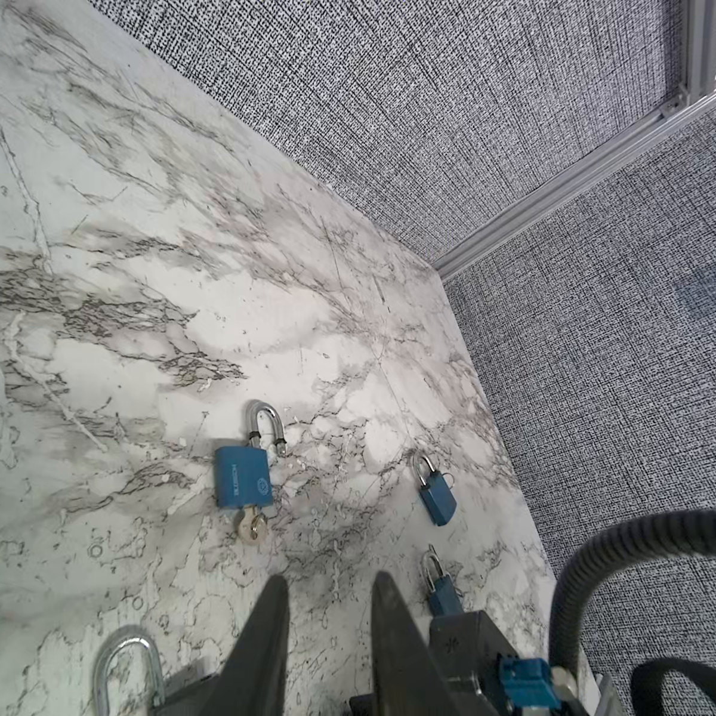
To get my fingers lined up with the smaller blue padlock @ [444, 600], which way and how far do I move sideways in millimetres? 105 to the right
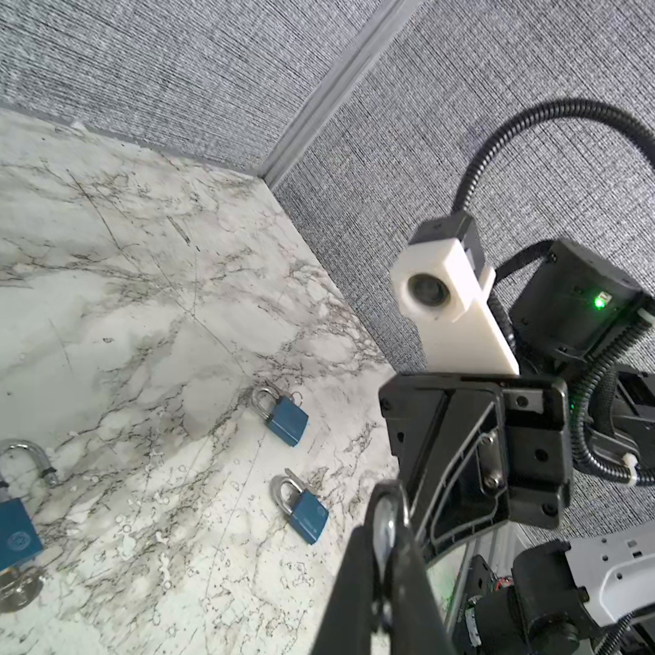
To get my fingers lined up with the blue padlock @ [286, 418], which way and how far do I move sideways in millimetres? 95 to the left
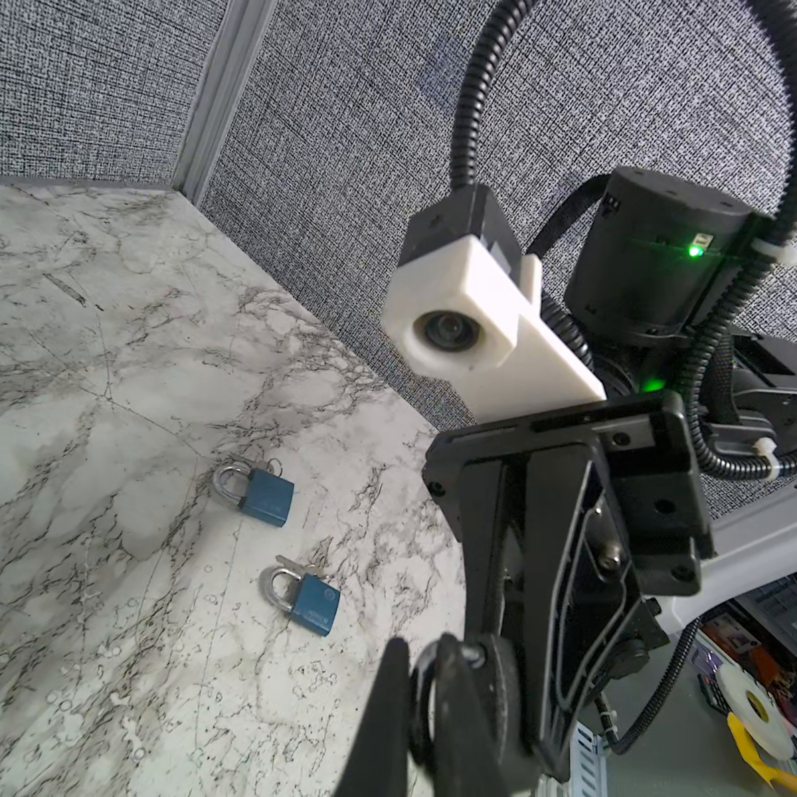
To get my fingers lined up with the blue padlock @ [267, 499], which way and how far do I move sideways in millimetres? 128 to the left
